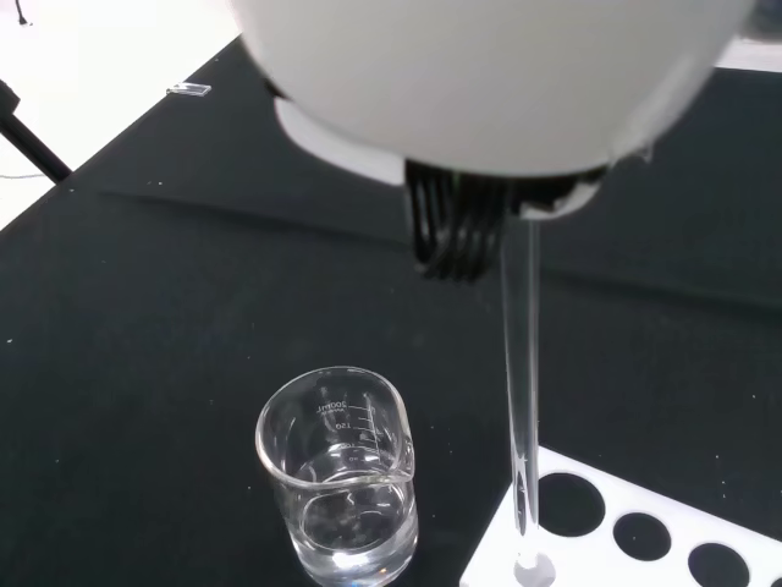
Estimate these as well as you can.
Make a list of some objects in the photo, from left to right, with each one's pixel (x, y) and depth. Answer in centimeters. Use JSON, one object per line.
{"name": "clear plastic piece", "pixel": [192, 89], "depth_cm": 79.9}
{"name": "glass beaker", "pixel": [335, 444], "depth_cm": 39.0}

